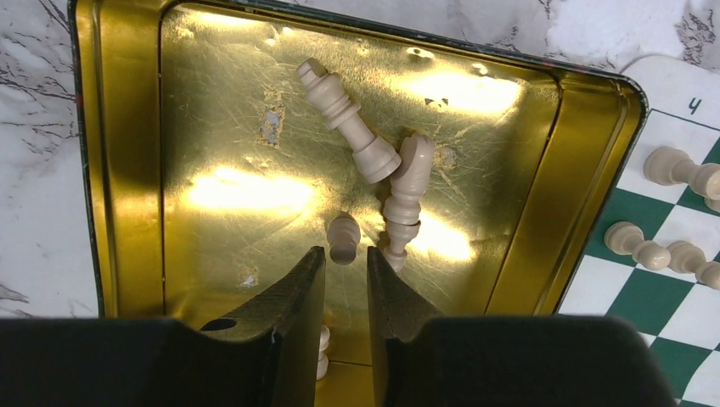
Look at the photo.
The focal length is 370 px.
remaining gripper advance to the gold tray at pixel (223, 177)?
3.8 centimetres
remaining gripper advance to the small cream wooden pawn at pixel (626, 242)?
1.7 centimetres
remaining gripper advance to the chessboard at pixel (660, 300)?
0.6 centimetres
Is it a move to the right to line the TCP up with the chessboard at pixel (660, 300)?
yes
Relative to the gripper, is the small cream wooden pawn at pixel (626, 242) on the left?
no
